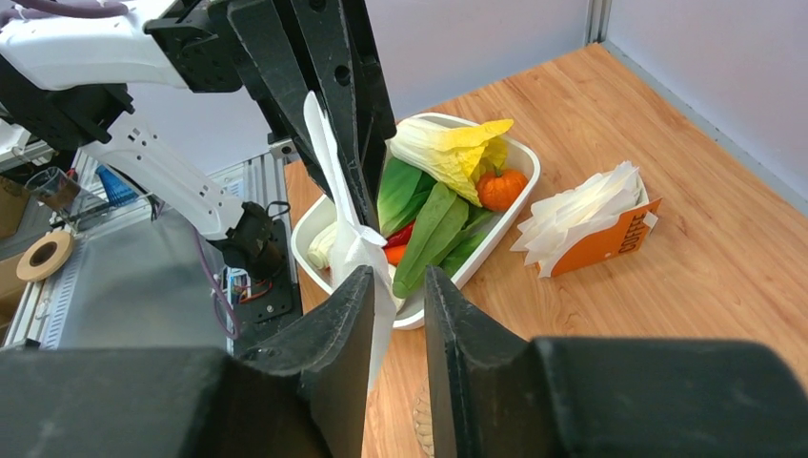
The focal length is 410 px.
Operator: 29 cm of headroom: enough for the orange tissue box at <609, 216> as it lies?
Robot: yep
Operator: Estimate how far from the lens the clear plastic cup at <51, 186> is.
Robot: around 83.2 cm
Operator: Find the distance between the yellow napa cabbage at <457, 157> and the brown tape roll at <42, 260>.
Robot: around 91.1 cm
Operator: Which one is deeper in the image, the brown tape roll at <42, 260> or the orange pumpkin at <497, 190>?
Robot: the brown tape roll
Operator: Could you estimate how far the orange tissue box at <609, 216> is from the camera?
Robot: around 48.9 cm
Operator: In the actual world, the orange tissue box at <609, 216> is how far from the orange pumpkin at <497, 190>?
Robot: around 16.4 cm
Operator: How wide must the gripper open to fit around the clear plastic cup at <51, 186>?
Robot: around 6.9 cm
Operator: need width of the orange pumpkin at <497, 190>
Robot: around 6.2 cm
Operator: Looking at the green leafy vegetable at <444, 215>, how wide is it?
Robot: around 5.5 cm
